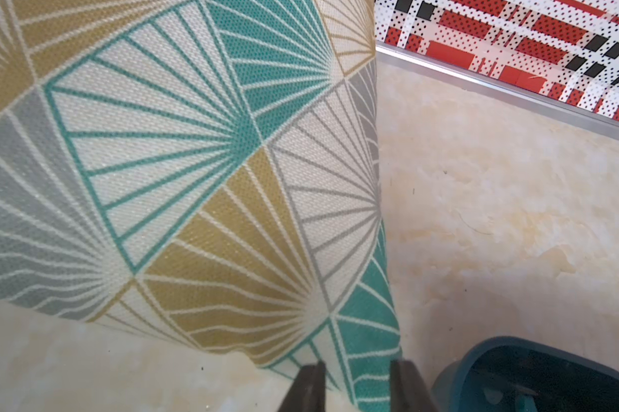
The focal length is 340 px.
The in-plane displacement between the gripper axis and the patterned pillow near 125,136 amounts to 8.9 cm left and 4.6 cm up.
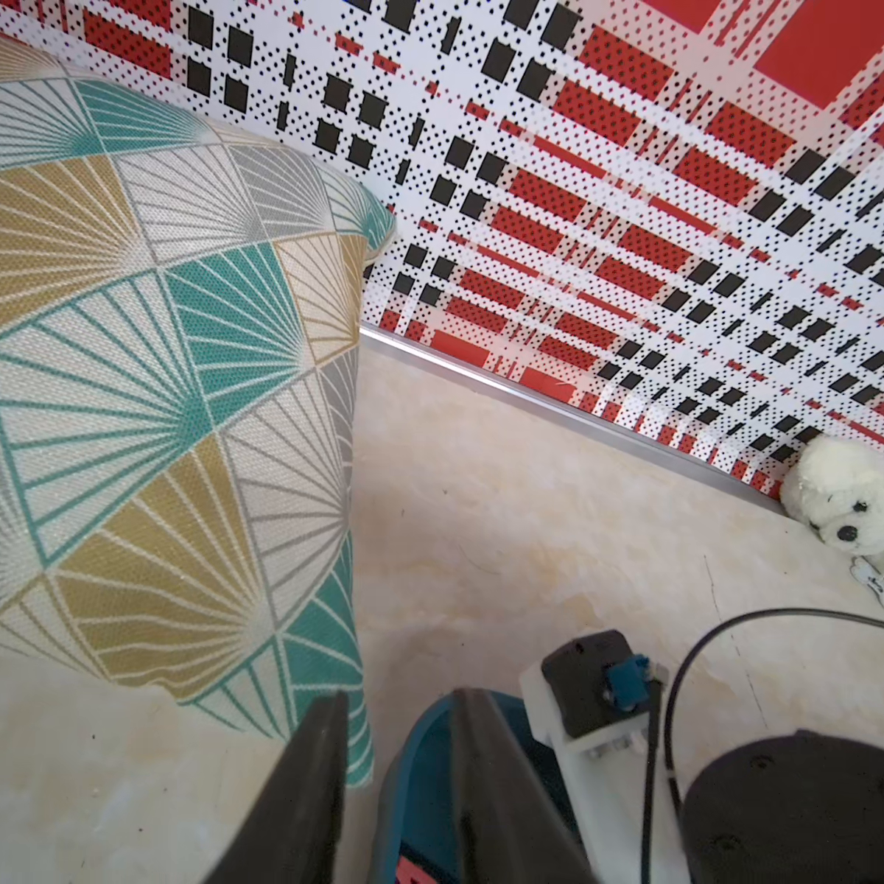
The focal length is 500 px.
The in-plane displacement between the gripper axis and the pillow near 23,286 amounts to 13.7 cm left and 5.2 cm up.
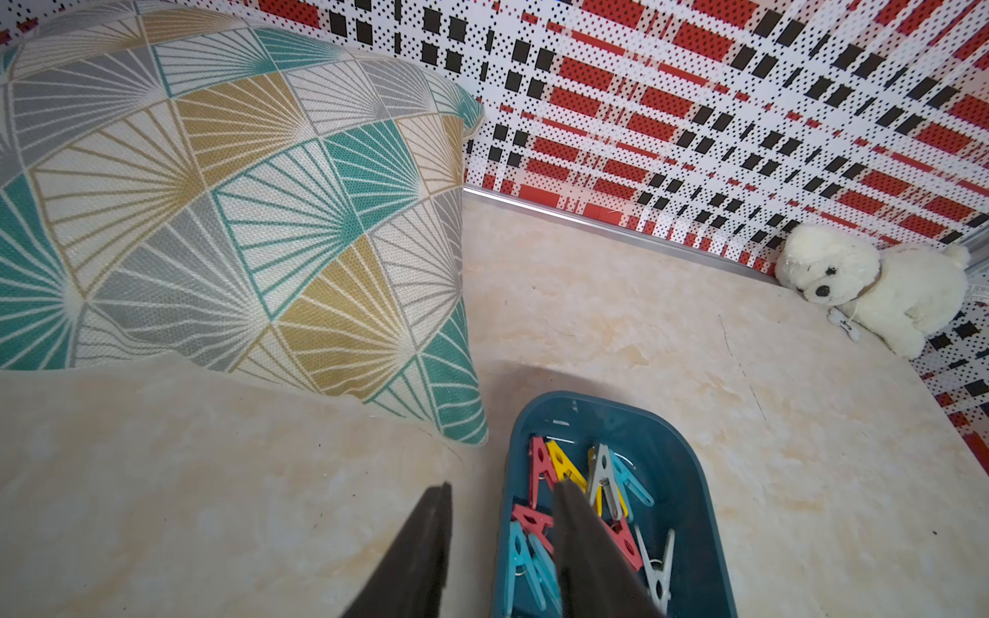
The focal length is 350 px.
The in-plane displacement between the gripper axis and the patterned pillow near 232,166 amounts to 15.3 cm left and 6.5 cm up.
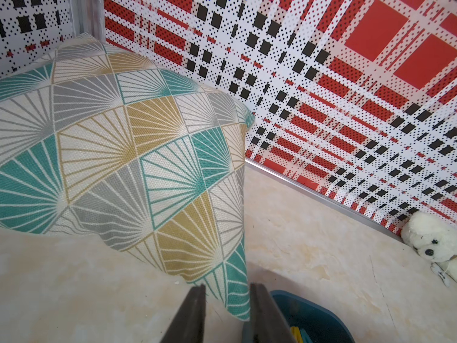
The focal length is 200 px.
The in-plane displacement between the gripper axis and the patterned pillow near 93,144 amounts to 13.6 cm left and 2.3 cm up.
